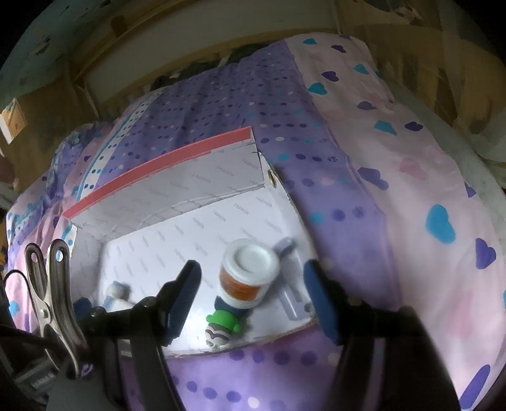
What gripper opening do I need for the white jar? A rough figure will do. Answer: 35 millimeters
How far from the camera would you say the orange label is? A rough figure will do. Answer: 121 millimeters
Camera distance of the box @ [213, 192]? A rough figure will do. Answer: 217 millimeters
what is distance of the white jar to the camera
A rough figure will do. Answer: 123 millimeters
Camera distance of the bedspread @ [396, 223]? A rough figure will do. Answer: 145 millimeters
